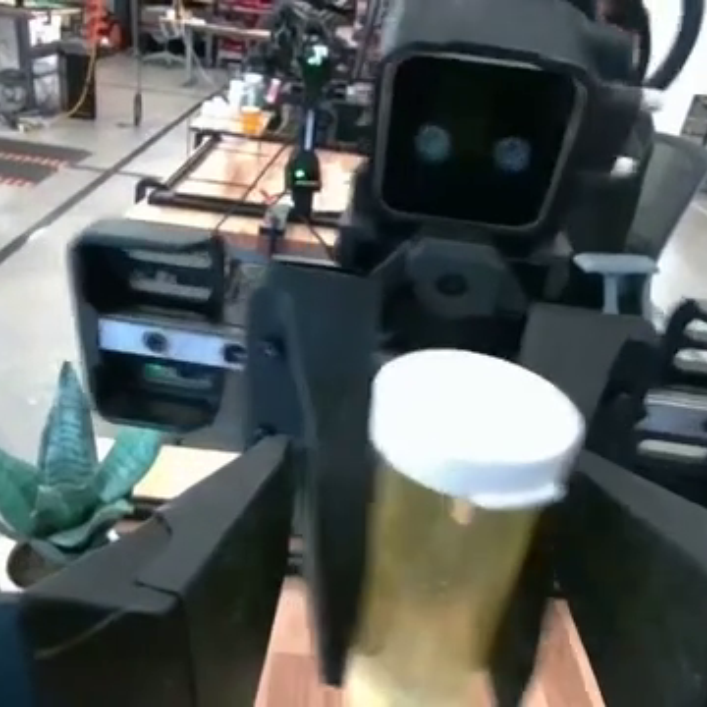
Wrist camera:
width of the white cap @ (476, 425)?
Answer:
2.7 cm
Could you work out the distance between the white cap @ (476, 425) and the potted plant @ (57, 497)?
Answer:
47.2 cm
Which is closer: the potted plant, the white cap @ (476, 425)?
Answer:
the white cap
